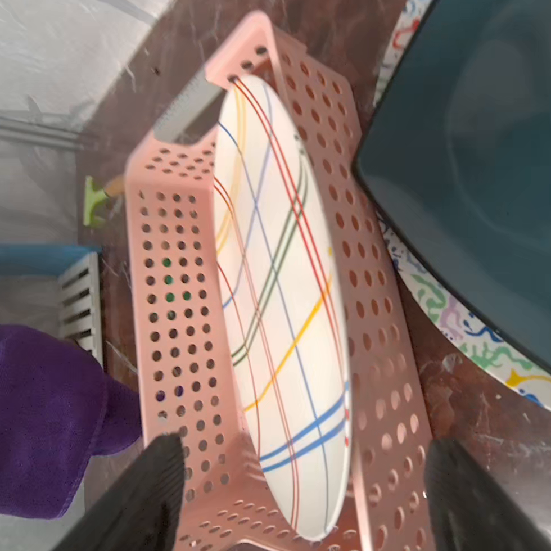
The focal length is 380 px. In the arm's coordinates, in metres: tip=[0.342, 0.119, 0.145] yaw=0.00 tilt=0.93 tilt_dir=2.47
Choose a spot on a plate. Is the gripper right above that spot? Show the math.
Plate: pixel (272, 234)
Spot straight below the gripper: (324, 455)
Gap right in the image ~ -0.104 m
Gap up in the image ~ 0.058 m
Image right, in the arm's axes = (cos(yaw), sin(yaw)) = (cos(0.00), sin(0.00)) = (1.000, 0.000)
Image up, in the arm's axes = (-sin(yaw), cos(yaw)) = (0.000, 1.000)
Move = gap right * image right + gap up * image up = -0.104 * (1.000, 0.000) + 0.058 * (0.000, 1.000) = (-0.104, 0.058) m
Target = tip + move = (0.342, 0.119) + (-0.104, 0.058) = (0.238, 0.177) m
Length of the move = sqrt((-0.104)**2 + 0.058**2) = 0.119 m
Lined up (within 0.02 m)? 0.119 >= 0.02, so no
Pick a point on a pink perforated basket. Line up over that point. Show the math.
Pink perforated basket: pixel (249, 515)
Spot straight below the gripper: (324, 455)
Gap right in the image ~ -0.177 m
Gap up in the image ~ -0.135 m
Image right, in the arm's axes = (cos(yaw), sin(yaw)) = (cos(0.00), sin(0.00)) = (1.000, 0.000)
Image up, in the arm's axes = (-sin(yaw), cos(yaw)) = (0.000, 1.000)
Move = gap right * image right + gap up * image up = -0.177 * (1.000, 0.000) + (-0.135) * (0.000, 1.000) = (-0.177, -0.135) m
Target = tip + move = (0.342, 0.119) + (-0.177, -0.135) = (0.165, -0.016) m
Length of the move = sqrt((-0.177)**2 + (-0.135)**2) = 0.223 m
Lined up already (within 0.02 m)? 0.223 >= 0.02, so no
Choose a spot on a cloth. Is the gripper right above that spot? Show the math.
Cloth: pixel (47, 414)
Spot straight below the gripper: (324, 455)
Gap right in the image ~ -0.267 m
Gap up in the image ~ -0.062 m (measured in the arm's xy plane; from this camera angle, the point appears above the landing spot)
Image right, in the arm's axes = (cos(yaw), sin(yaw)) = (cos(0.00), sin(0.00)) = (1.000, 0.000)
Image up, in the arm's axes = (-sin(yaw), cos(yaw)) = (0.000, 1.000)
Move = gap right * image right + gap up * image up = -0.267 * (1.000, 0.000) + (-0.062) * (0.000, 1.000) = (-0.267, -0.062) m
Target = tip + move = (0.342, 0.119) + (-0.267, -0.062) = (0.075, 0.057) m
Length of the move = sqrt((-0.267)**2 + (-0.062)**2) = 0.274 m
Lined up (within 0.02 m)? 0.274 >= 0.02, so no
